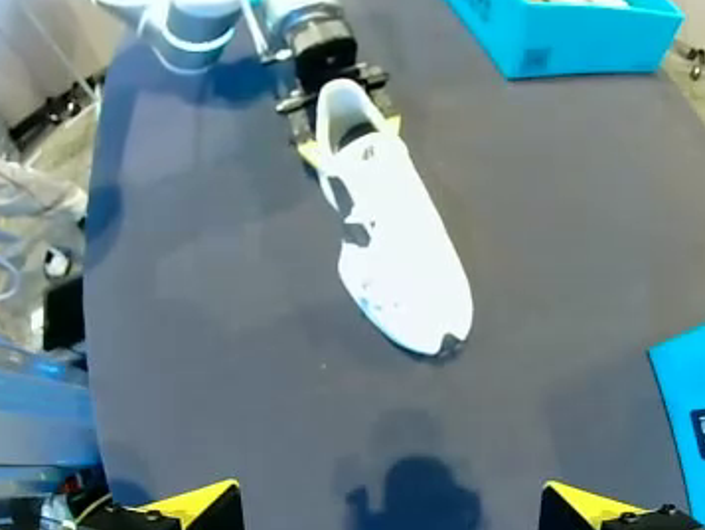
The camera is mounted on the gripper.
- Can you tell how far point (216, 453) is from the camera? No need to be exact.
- About 39 cm
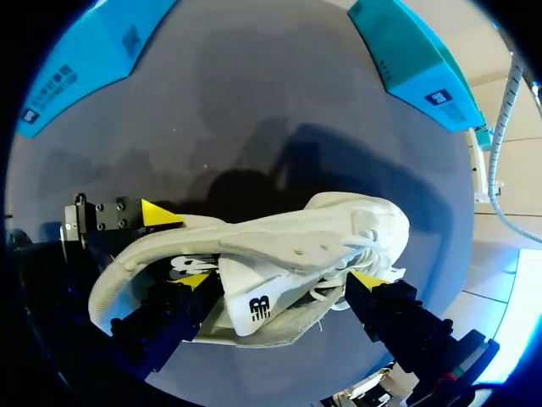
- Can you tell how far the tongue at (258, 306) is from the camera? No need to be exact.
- About 8 cm
